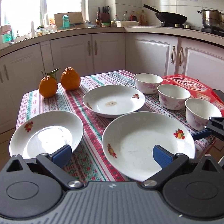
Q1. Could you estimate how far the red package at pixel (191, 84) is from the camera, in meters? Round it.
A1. 0.57 m

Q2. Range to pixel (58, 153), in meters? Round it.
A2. 0.11 m

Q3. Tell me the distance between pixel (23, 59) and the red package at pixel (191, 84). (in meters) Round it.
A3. 1.19 m

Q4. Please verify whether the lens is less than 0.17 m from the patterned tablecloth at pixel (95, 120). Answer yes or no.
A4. no

